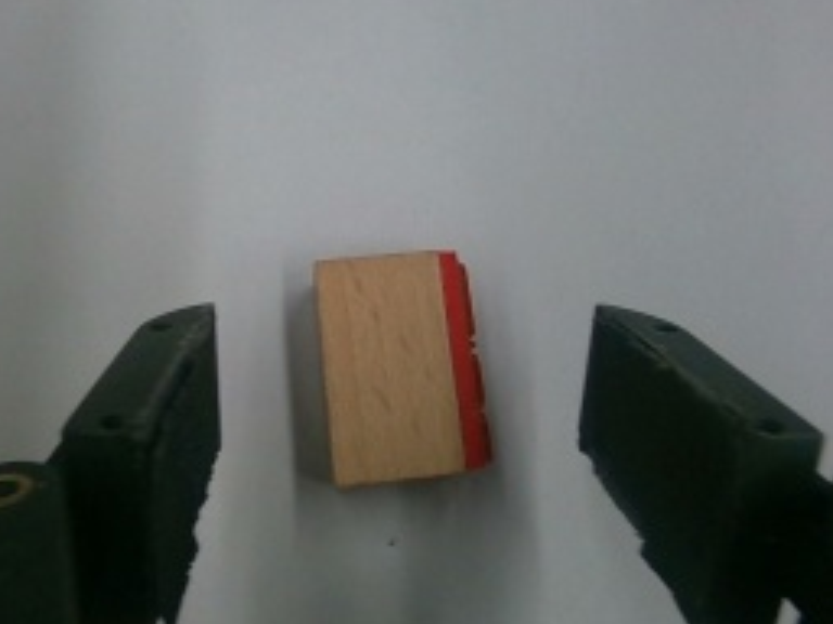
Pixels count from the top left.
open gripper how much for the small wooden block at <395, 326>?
2.4 cm

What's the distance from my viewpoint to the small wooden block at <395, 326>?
11.2 cm

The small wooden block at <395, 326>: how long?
3.5 cm

